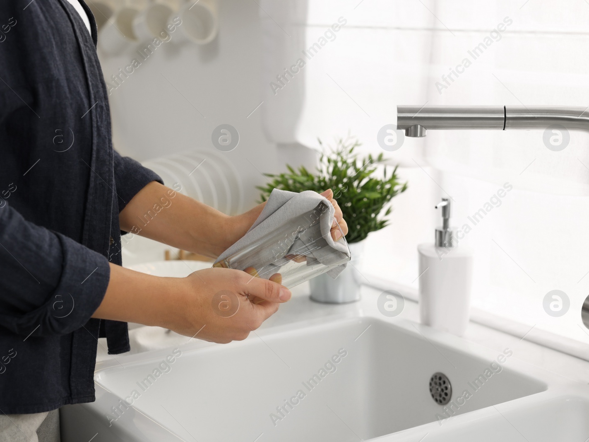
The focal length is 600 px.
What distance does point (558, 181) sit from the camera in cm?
90

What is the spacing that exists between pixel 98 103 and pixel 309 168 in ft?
3.06

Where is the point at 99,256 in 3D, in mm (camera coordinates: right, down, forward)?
(-154, 28, 477)

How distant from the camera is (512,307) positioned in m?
1.03

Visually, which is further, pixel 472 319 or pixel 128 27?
pixel 128 27

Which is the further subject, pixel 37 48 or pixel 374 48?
pixel 374 48

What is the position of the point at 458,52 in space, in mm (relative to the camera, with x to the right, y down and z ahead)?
(286, -292, 1036)

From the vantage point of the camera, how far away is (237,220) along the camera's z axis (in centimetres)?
70

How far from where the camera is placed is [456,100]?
105cm

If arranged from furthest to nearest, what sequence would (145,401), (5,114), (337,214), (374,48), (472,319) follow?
(374,48) → (472,319) → (145,401) → (337,214) → (5,114)

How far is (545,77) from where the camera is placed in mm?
907

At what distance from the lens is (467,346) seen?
84cm

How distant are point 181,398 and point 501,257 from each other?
1.93 feet

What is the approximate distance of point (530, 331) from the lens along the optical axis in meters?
0.93

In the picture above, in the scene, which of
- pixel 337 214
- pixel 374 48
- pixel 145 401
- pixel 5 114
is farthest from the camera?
pixel 374 48

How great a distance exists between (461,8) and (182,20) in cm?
67

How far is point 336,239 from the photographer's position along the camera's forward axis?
0.62 m

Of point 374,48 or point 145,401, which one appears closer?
point 145,401

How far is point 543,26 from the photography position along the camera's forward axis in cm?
90

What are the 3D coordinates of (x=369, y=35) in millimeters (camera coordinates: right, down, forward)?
(155, -386, 1246)

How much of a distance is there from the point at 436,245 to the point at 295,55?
2.15ft

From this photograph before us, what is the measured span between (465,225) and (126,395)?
63 centimetres

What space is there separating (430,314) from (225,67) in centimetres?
81
